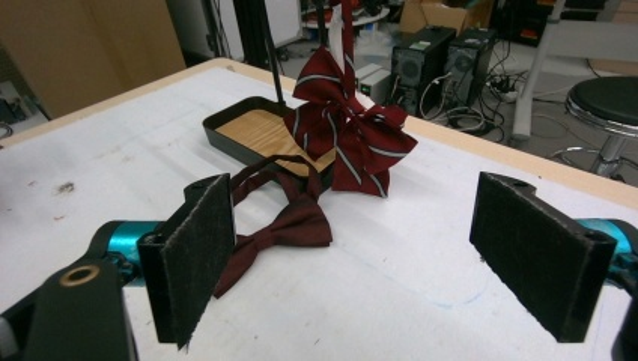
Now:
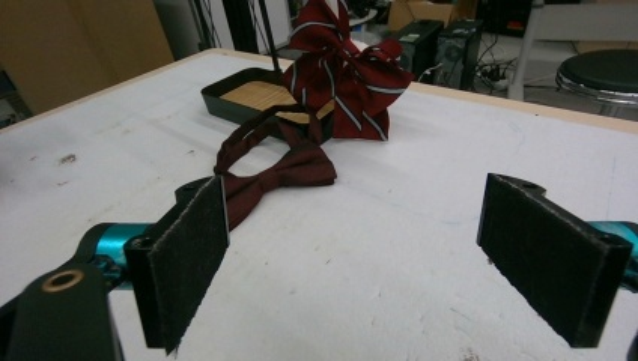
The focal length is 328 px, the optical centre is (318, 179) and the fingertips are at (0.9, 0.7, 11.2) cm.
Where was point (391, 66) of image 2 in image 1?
[395, 131]
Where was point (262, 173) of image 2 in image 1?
[257, 233]
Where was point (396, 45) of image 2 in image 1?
[400, 113]
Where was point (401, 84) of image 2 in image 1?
[403, 149]
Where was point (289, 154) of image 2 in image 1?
[286, 210]
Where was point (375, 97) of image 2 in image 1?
[377, 158]
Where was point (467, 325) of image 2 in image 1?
out of view
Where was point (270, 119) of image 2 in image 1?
[269, 166]
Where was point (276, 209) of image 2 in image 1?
[269, 272]
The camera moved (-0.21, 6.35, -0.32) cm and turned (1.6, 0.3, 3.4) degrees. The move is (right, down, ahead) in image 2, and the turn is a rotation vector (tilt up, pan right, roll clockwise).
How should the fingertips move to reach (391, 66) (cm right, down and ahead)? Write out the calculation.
In image 1: (395, 131)
Lens distortion: small
With the camera's turn undone = (395, 131) rotated by (-1.6, -0.3, -3.4) degrees = (390, 136)
Disparity in y = 136 - 66 = 70 px
Pixels from centre = 136 - 179 = -43 px
Depth = (focal length · move down - pixels from centre · move ahead) / disparity = (328 · 6.35 - (-43) · (-0.32)) / 70 = (2082.8 - 13.76) / 70 = 2069.04 / 70 = 29.6 cm
Right of the camera = (x - centre x) · depth / focal length = (391 - 318) · 29.6 / 328 = 6.6 cm
Down from the camera = (y - centre y) · depth / focal length = (66 - 179) · 29.6 / 328 = -10.2 cm
Offset = (right, down, depth) - fingertips = (6.6, -10.2, 29.6) - (0.9, 0.7, 11.2) = (5.7, -10.9, 18.4) cm
Between the fingers? no
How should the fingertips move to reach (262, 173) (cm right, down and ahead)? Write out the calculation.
In image 1: (257, 233)
Lens distortion: small
With the camera's turn undone = (257, 233) rotated by (-1.6, -0.3, -3.4) degrees = (259, 246)
Disparity in y = 246 - 173 = 73 px
Pixels from centre = 246 - 179 = 67 px
Depth = (focal length · move down - pixels from centre · move ahead) / disparity = (328 · 6.35 - 67 · (-0.32)) / 73 = (2082.8 - (-21.44)) / 73 = 2104.24 / 73 = 28.8 cm
Right of the camera = (x - centre x) · depth / focal length = (262 - 318) · 28.8 / 328 = -4.9 cm
Down from the camera = (y - centre y) · depth / focal length = (173 - 179) · 28.8 / 328 = -0.5 cm
Offset = (right, down, depth) - fingertips = (-4.9, -0.5, 28.8) - (0.9, 0.7, 11.2) = (-5.8, -1.2, 17.6) cm
Between the fingers? no
